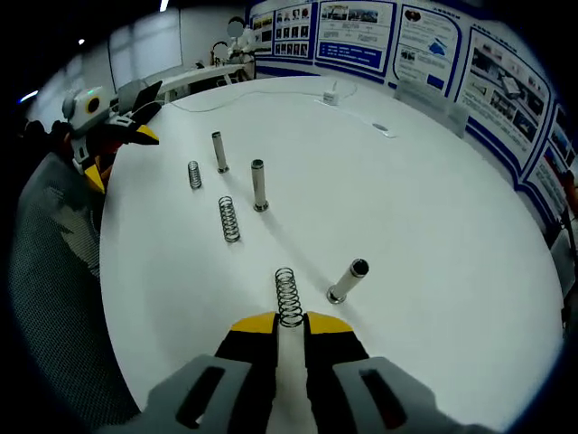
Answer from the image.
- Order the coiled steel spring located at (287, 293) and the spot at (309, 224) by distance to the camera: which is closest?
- the coiled steel spring located at (287, 293)
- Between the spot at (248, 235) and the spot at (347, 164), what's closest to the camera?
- the spot at (248, 235)
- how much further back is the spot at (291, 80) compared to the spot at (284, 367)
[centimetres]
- 58.5 centimetres
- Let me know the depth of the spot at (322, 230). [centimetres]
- 19.7 centimetres
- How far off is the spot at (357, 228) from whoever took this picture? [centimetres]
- 20.1 centimetres
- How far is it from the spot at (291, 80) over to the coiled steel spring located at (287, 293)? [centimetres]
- 89.9 centimetres
